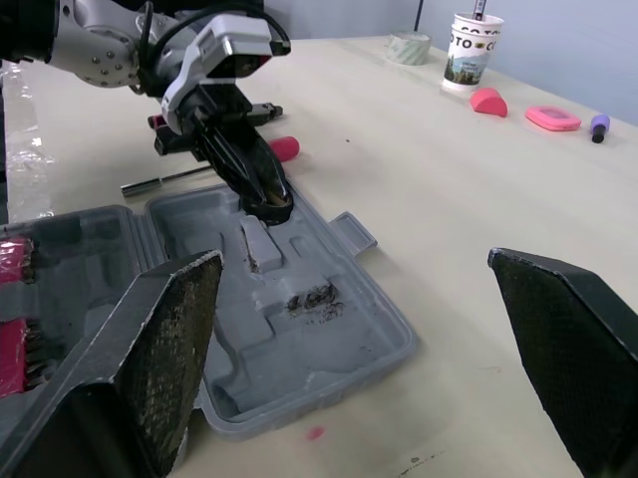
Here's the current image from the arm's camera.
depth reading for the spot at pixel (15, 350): 199 millimetres
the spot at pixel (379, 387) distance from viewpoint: 210 millimetres
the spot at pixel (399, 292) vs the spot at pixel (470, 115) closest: The spot at pixel (399, 292)
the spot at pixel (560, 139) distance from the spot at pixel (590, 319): 520 millimetres
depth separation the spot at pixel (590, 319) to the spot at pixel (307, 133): 381 millimetres
